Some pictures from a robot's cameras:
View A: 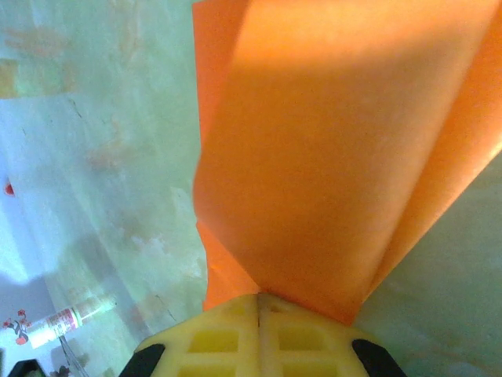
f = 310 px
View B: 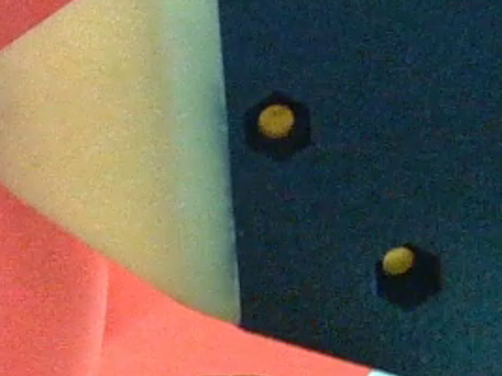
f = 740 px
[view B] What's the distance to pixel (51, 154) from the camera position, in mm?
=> 77 millimetres
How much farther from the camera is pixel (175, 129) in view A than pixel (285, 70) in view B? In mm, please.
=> 44 millimetres
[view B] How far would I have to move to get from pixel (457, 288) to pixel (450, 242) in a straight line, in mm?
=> 4 millimetres
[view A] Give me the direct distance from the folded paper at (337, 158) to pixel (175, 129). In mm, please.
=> 63 millimetres
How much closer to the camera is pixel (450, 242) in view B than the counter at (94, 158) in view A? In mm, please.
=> 111 millimetres
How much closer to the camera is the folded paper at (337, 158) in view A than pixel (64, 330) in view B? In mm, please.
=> 43 millimetres
